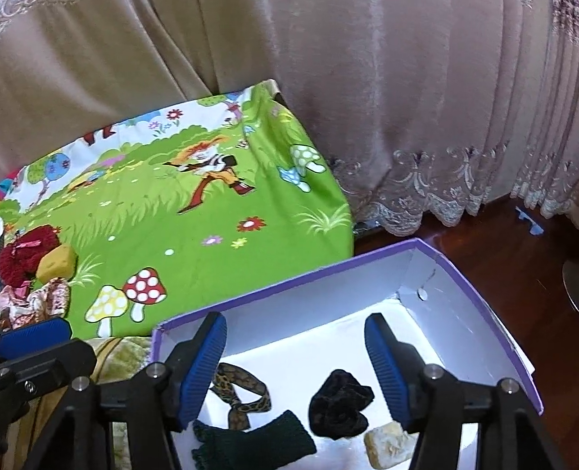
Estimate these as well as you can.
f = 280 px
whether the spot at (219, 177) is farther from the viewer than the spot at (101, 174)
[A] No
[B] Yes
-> [A] No
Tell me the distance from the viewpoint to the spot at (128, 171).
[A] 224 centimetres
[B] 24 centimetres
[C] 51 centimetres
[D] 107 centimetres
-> [C] 51 centimetres
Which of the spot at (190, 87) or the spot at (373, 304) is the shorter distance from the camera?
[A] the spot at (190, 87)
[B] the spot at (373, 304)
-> [B] the spot at (373, 304)
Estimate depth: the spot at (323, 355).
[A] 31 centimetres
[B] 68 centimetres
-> [A] 31 centimetres
